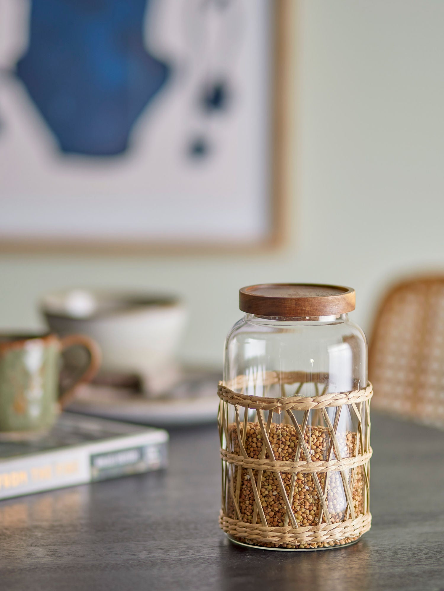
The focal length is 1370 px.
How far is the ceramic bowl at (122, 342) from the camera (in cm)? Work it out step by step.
Edges: (41, 311), (186, 311)
Actual span ≈ 17.9 cm
Span in the image = 186 − 41 = 145 px
Distance from the camera = focal length × actual span / span in the image = 1370 × 17.9 / 145 = 169.1 cm
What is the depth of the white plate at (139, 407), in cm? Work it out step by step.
Edges: (66, 409), (218, 397)
Actual span ≈ 17.7 cm
Span in the image = √((218 − 66)² + (409 − 397)²) = 152 px
Distance from the camera = focal length × actual span / span in the image = 1370 × 17.7 / 152 = 159.5 cm
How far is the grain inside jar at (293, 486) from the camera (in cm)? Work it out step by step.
Edges: (226, 487), (369, 486)
Actual span ≈ 11.8 cm
Span in the image = √((369 − 226)² + (487 − 486)²) = 143 px
Distance from the camera = focal length × actual span / span in the image = 1370 × 11.8 / 143 = 113.0 cm
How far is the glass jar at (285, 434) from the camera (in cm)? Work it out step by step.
Edges: (295, 283), (295, 551)
Actual span ≈ 22.5 cm
Span in the image = 551 − 283 = 268 px
Distance from the camera = focal length × actual span / span in the image = 1370 × 22.5 / 268 = 115.0 cm
